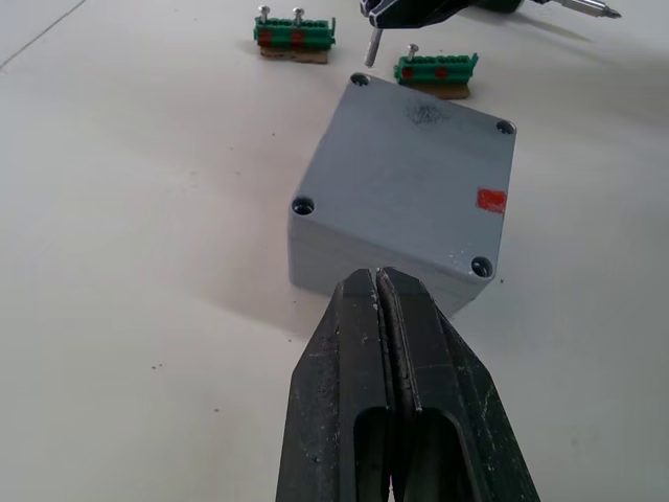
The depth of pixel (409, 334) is 6.7 cm.
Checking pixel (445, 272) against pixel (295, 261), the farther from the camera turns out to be pixel (295, 261).
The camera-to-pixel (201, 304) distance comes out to 17.1 cm.
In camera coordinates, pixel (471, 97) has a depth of 24.7 cm.
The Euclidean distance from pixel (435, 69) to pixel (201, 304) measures 18.2 cm.
